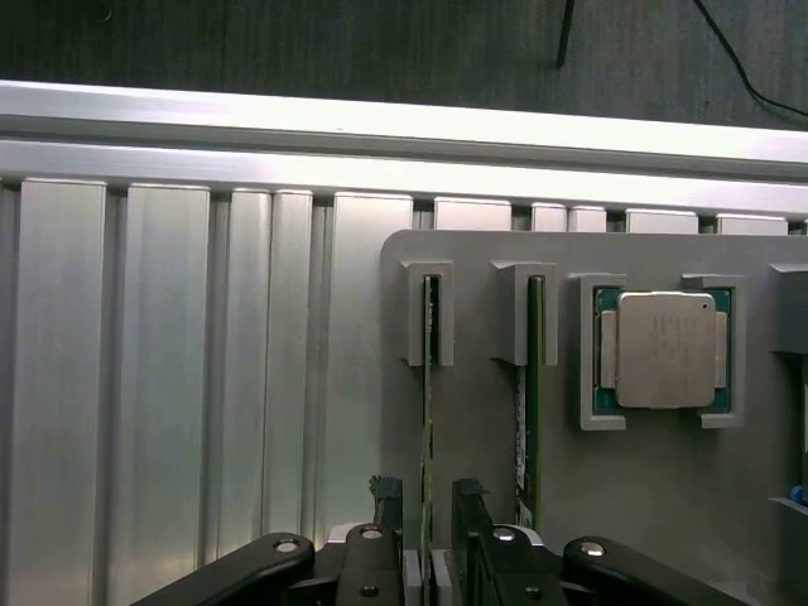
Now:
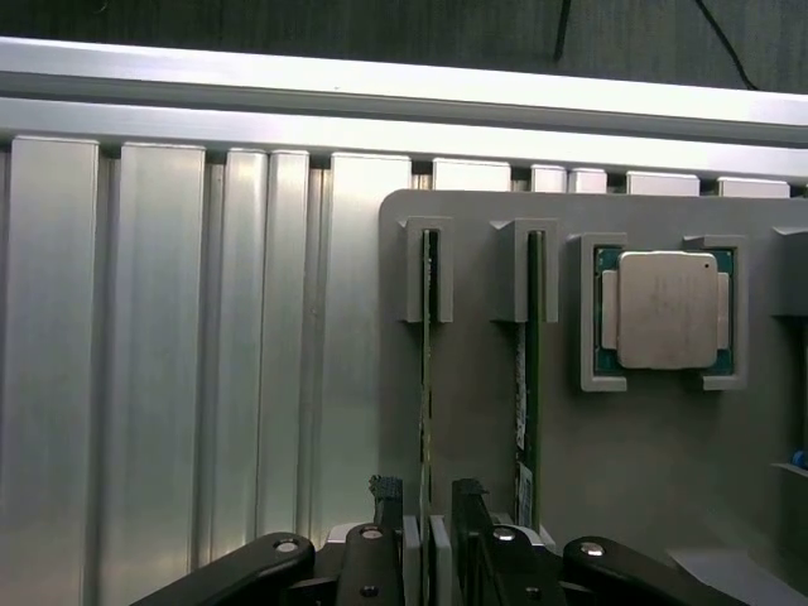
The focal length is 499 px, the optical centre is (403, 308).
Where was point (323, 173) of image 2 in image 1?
[326, 211]
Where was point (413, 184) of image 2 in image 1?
[415, 221]
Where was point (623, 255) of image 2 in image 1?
[622, 296]
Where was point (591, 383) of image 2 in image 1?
[590, 422]
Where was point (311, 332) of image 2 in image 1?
[314, 369]
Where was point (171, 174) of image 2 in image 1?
[177, 215]
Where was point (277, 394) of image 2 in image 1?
[281, 430]
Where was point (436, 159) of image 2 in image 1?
[437, 198]
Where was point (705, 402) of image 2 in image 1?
[702, 439]
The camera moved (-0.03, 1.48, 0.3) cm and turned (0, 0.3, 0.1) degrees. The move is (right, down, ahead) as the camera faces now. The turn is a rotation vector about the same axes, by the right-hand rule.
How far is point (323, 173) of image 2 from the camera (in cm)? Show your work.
In image 1: (326, 211)
Lens distortion: small
Corrected for the turn = (326, 211) rotated by (0, -0.3, -0.1) degrees = (323, 211)
Shift in y = 211 - 173 = 38 px
Pixels from centre = 211 - 308 = -97 px
Depth = (focal length * move down - pixels from centre * move ahead) / shift = (499 * 1.48 - (-97) * 0.3) / 38 = (738.52 - (-29.1)) / 38 = 767.62 / 38 = 20.2 cm
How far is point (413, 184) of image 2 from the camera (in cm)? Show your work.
In image 1: (415, 221)
Lens distortion: small
Corrected for the turn = (415, 221) rotated by (0, -0.3, -0.1) degrees = (412, 221)
Shift in y = 221 - 184 = 37 px
Pixels from centre = 221 - 308 = -87 px
Depth = (focal length * move down - pixels from centre * move ahead) / shift = (499 * 1.48 - (-87) * 0.3) / 37 = (738.52 - (-26.1)) / 37 = 764.62 / 37 = 20.7 cm
